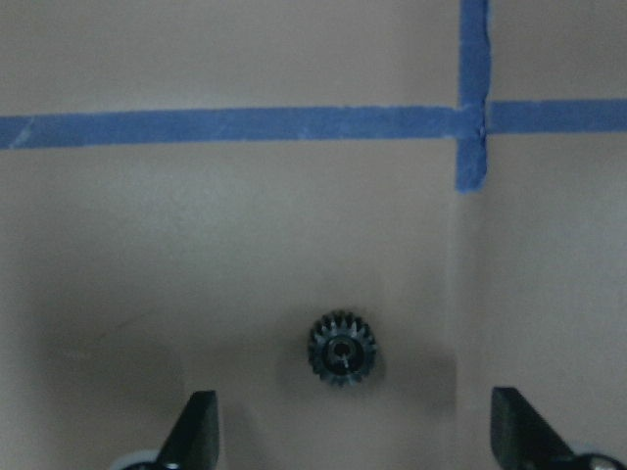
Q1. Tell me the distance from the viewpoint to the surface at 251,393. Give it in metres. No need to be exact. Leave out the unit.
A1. 0.16

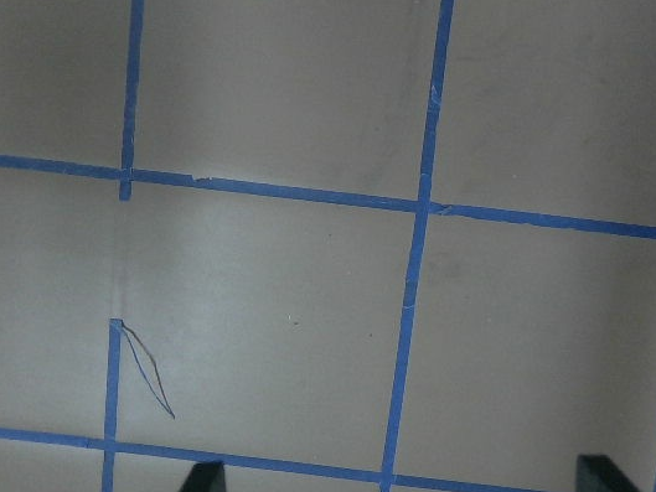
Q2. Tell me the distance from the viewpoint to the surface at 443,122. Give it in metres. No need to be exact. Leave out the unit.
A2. 0.47

